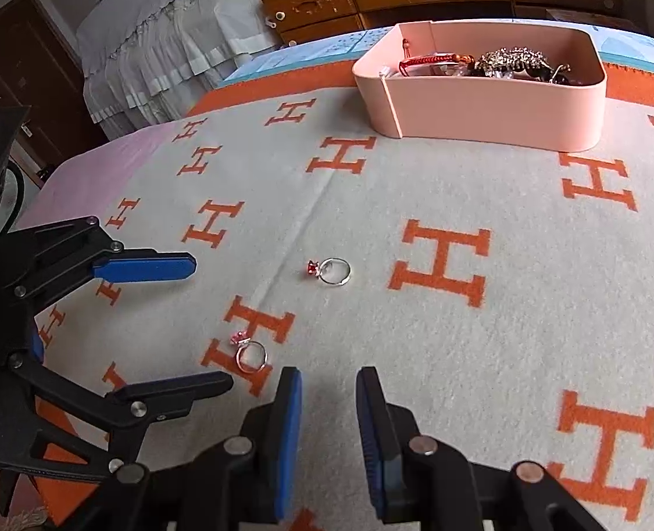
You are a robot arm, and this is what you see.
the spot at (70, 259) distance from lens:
15.5 cm
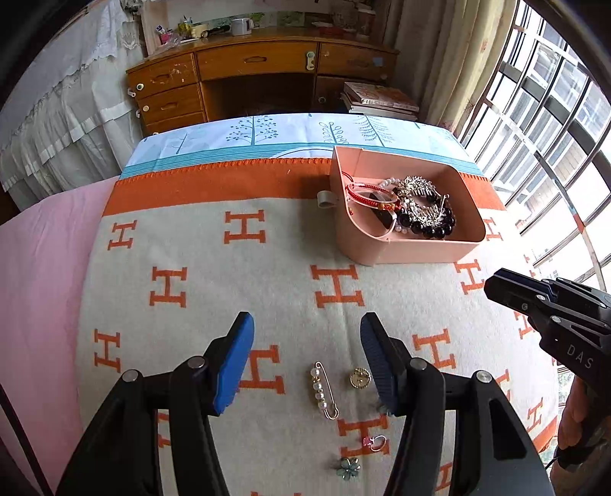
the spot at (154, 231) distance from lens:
24.5 cm
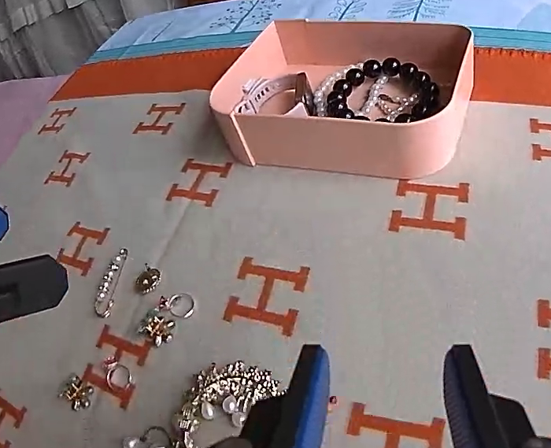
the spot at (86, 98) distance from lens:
53.6 cm
